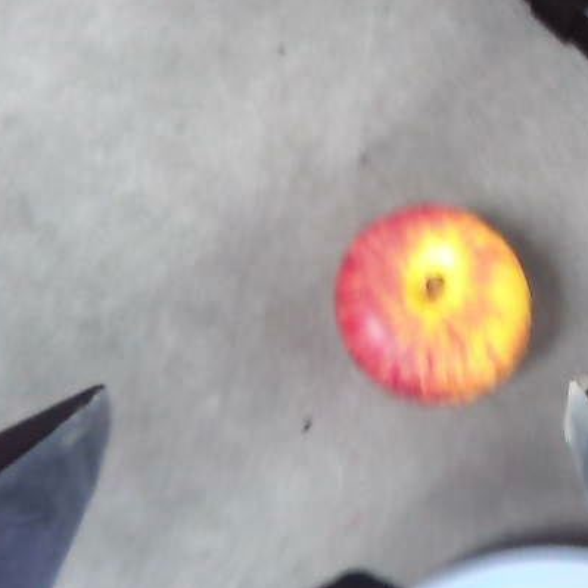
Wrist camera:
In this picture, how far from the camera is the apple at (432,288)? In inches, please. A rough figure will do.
9
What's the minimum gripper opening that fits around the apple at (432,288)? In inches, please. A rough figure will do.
3
